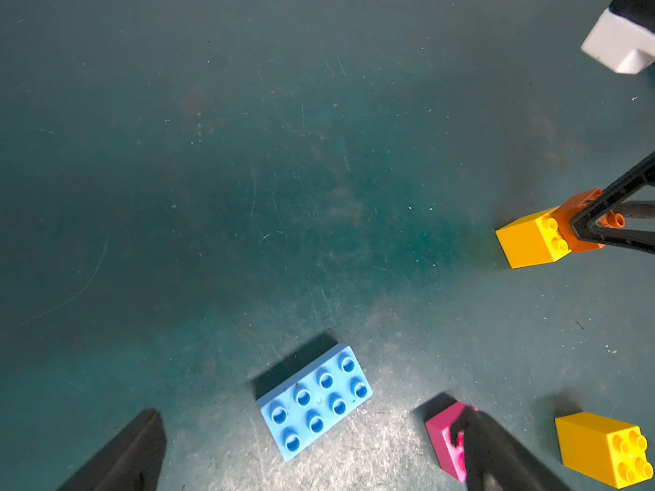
longest dimension the long blue plastic brick at <324, 391>
[metres] Roughly is fine.
=> 0.06
Give the depth of the pink brick at <448, 452> relative to the camera. [metres] Roughly is fine.
=> 0.21
Is it the yellow brick at <603, 444> or the long blue plastic brick at <324, 391> that's farther from the camera?
=> yellow brick
Estimate how far the pink brick at <448, 452> lies from the long blue plastic brick at <324, 391> in the physical scene. [metres] Roughly is fine.
=> 0.09
